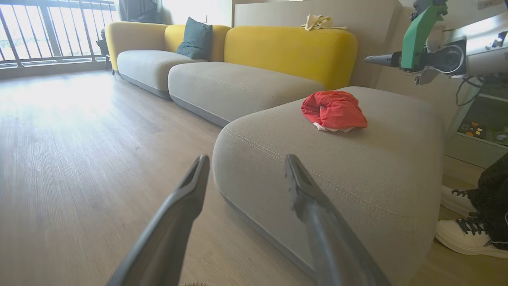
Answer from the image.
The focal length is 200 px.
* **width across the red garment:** 15.6 cm
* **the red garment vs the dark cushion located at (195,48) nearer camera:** the red garment
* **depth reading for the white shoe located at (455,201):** 82.2 cm
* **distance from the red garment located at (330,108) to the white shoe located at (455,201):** 84.9 cm
